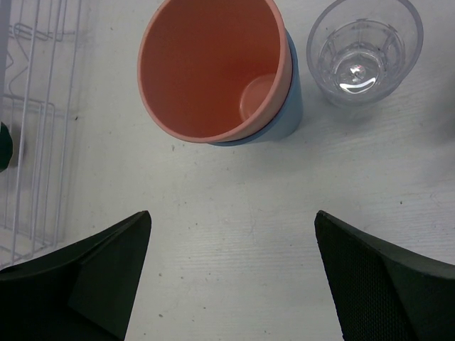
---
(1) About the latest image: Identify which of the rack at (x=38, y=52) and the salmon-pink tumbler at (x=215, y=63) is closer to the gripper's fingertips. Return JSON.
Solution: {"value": "salmon-pink tumbler"}
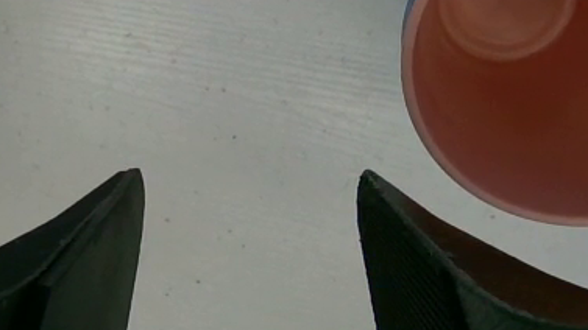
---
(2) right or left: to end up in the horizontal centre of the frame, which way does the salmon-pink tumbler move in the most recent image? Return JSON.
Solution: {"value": "left"}
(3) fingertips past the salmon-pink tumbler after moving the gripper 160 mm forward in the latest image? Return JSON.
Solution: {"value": true}
